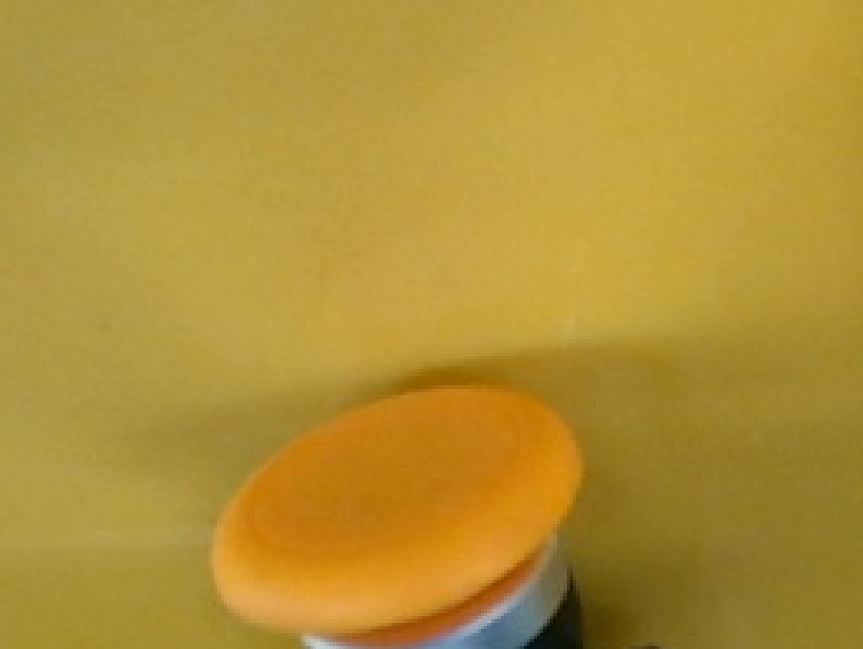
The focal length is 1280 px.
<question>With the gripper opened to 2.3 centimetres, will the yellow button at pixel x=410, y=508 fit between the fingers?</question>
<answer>No</answer>
